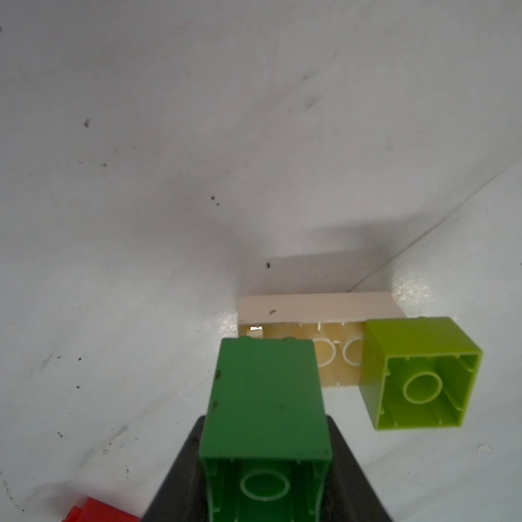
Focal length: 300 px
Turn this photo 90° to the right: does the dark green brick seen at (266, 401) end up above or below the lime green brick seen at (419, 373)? above
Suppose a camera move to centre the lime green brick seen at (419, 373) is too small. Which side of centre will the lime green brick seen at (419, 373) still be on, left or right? right
